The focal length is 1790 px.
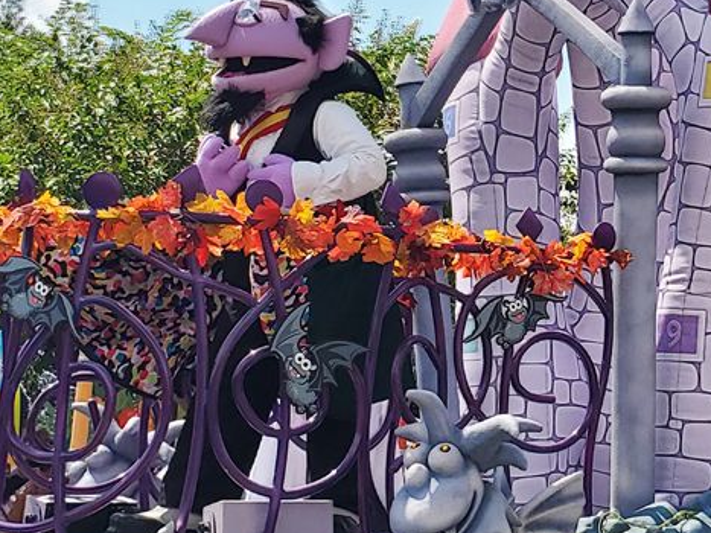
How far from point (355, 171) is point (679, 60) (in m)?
1.63

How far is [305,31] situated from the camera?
603cm

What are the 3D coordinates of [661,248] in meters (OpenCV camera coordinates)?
(1.15, -0.06, 6.67)

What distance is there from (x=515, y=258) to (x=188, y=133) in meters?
11.4

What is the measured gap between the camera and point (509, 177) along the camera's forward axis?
715 cm

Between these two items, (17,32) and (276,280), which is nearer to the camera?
(276,280)

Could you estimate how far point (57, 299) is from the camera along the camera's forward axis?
502cm

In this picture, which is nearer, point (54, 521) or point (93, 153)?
point (54, 521)

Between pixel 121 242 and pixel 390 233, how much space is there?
78 cm

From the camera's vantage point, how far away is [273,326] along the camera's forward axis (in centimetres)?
538

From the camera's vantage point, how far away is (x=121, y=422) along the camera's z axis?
29.9ft

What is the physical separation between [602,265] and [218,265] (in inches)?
50.5

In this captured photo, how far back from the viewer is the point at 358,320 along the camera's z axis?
560 cm

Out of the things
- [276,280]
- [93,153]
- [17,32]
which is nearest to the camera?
[276,280]

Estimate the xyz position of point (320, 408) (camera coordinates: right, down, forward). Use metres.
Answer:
(-0.10, 0.41, 5.23)

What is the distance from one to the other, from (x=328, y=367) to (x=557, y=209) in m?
2.53

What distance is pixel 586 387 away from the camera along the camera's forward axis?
6.99 metres

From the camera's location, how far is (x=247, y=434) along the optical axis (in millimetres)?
5853

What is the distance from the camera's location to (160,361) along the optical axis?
16.1ft

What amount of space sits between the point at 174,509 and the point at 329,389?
69cm

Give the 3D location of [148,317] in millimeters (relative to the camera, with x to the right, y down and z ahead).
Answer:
(-685, 168, 6065)

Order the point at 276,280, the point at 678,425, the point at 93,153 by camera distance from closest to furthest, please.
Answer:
the point at 276,280, the point at 678,425, the point at 93,153

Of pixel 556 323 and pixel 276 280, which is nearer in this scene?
pixel 276 280
